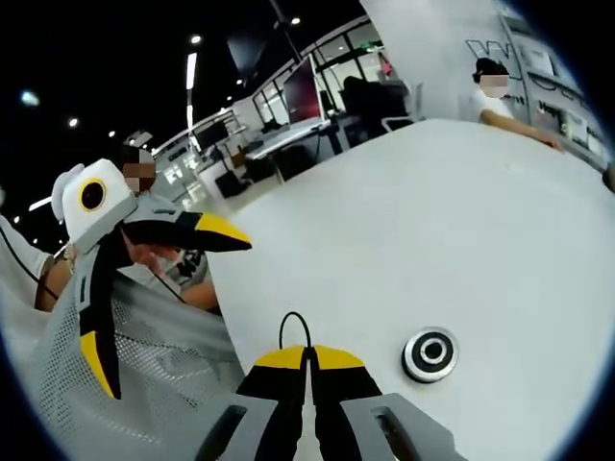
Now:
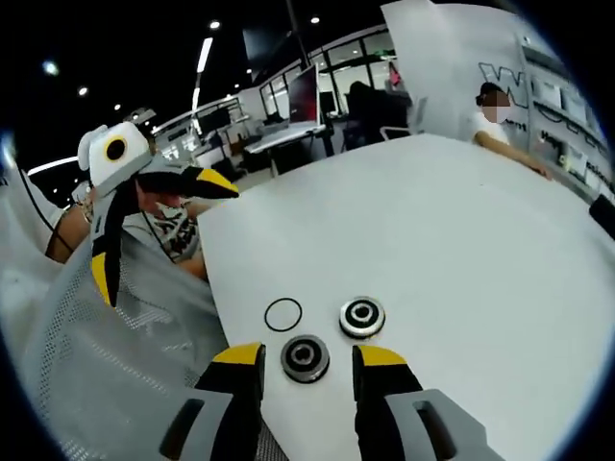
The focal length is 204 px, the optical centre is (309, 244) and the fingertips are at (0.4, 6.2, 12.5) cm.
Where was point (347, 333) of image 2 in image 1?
[413, 378]
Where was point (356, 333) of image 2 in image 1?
[424, 378]
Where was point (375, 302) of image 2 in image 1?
[445, 332]
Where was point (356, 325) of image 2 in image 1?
[427, 368]
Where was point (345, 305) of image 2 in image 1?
[410, 343]
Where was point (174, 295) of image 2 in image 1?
[183, 339]
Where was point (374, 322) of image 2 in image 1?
[448, 361]
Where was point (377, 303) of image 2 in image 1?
[448, 333]
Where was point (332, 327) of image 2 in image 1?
[393, 372]
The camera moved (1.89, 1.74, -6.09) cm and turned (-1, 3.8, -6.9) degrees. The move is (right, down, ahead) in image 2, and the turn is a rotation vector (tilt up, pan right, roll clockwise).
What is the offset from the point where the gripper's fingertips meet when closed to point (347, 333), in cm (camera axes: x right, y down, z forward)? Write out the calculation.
Same point in image 1: (413, 378)
Lens distortion: too large to triangulate
Depth ≈ 17.3 cm
Right of the camera ≈ 3.5 cm
Down from the camera ≈ 8.2 cm
Offset = (right, down, depth) − fingertips = (3.5, 8.2, 17.3) − (0.4, 6.2, 12.5) = (3.1, 2.0, 4.8) cm
If I closed now, would that point be between the fingertips? no
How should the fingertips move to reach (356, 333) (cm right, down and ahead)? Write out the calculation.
Same point in image 1: (424, 378)
Lens distortion: too large to triangulate
Depth ≈ 16.3 cm
Right of the camera ≈ 4.1 cm
Down from the camera ≈ 7.8 cm
Offset = (right, down, depth) − fingertips = (4.1, 7.8, 16.3) − (0.4, 6.2, 12.5) = (3.7, 1.6, 3.8) cm
If I closed now, would that point be between the fingertips? no
